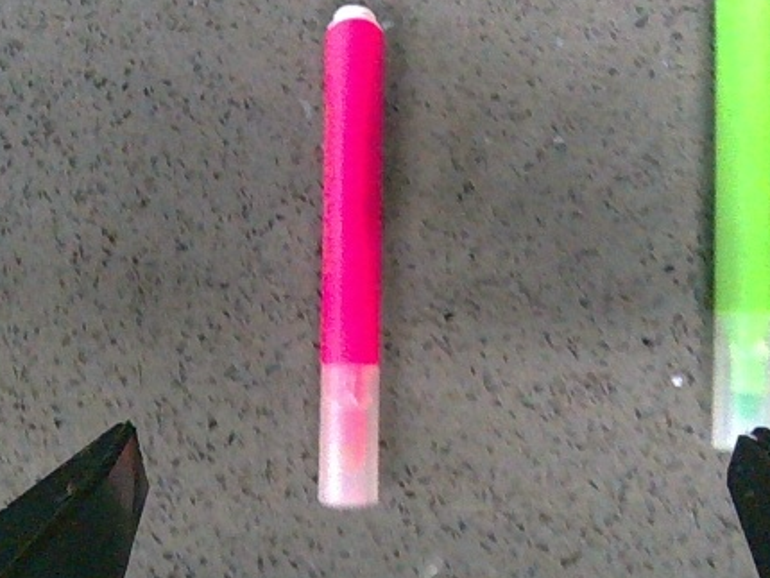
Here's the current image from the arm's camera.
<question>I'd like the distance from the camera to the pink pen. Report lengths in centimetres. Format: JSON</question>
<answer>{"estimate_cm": 18.4}</answer>
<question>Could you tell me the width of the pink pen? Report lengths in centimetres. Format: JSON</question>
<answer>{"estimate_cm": 1.4}</answer>
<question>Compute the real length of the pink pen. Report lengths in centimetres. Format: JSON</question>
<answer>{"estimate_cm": 12.7}</answer>
